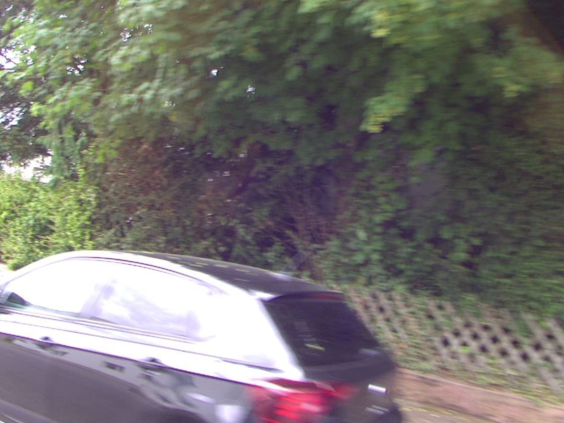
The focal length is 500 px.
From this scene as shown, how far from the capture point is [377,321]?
5801 mm

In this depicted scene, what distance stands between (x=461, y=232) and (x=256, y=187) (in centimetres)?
274

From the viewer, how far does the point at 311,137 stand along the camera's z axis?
609 centimetres

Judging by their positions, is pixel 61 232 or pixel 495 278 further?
pixel 61 232

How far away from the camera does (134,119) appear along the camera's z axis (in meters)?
6.08

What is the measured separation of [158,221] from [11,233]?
3.37 m

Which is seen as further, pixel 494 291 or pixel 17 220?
pixel 17 220

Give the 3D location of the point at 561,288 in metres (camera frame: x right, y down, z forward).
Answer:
(2.71, 0.72, 4.85)

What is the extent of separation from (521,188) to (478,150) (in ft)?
1.93

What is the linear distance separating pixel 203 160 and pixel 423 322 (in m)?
3.69

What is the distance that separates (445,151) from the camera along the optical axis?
19.7ft

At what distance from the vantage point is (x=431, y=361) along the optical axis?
5.36 metres

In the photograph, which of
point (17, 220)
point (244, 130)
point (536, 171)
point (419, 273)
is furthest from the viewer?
point (17, 220)

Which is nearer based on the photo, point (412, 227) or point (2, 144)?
point (412, 227)

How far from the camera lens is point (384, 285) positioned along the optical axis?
575 centimetres

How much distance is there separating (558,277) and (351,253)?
222 cm

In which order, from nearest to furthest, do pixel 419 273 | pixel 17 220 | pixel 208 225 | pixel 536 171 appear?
pixel 536 171
pixel 419 273
pixel 208 225
pixel 17 220

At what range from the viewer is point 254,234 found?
23.1ft

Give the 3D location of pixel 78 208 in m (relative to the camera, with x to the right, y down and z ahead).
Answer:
(-3.36, -0.05, 8.28)

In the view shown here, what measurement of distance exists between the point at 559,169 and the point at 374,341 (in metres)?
2.50

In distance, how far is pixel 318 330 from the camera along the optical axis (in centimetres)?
360

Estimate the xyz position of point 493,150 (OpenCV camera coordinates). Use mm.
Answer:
(2120, -587, 5124)

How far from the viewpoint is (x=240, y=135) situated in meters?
6.39
